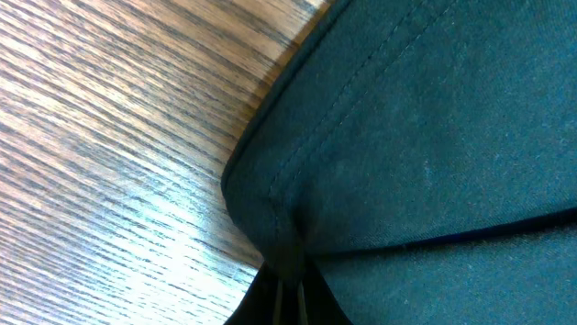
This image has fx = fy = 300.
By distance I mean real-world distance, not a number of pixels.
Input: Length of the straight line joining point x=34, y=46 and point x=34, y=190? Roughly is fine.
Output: approximately 4 centimetres
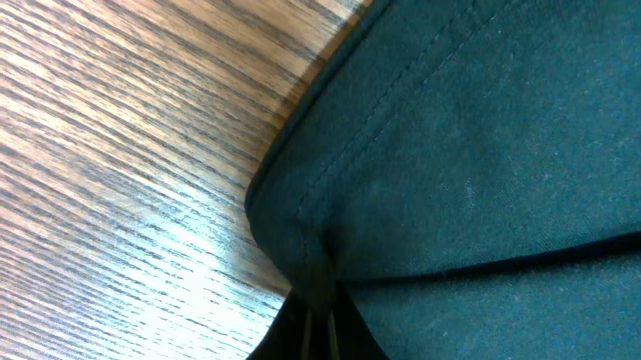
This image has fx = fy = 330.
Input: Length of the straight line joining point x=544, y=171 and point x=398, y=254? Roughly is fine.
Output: approximately 5 centimetres
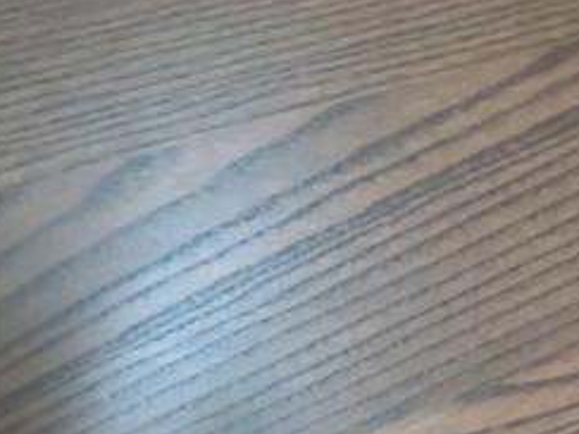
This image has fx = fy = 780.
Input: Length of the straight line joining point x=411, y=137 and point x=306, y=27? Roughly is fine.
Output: approximately 6 centimetres
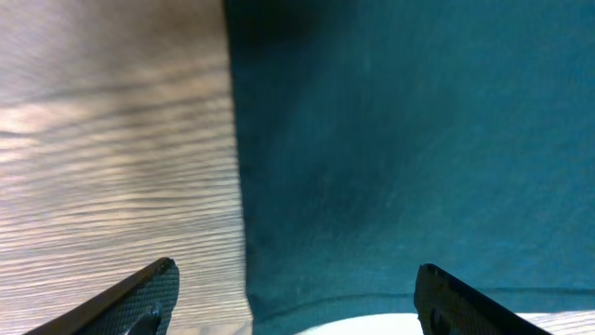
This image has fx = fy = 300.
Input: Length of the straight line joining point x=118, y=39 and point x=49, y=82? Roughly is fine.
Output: approximately 3 centimetres
